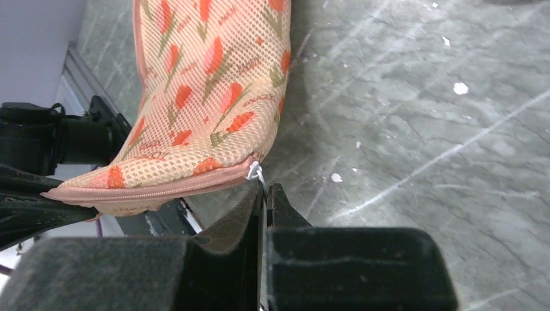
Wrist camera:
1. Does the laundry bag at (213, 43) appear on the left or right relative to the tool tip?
left
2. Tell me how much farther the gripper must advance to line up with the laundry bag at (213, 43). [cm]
13.1
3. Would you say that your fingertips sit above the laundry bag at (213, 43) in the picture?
no
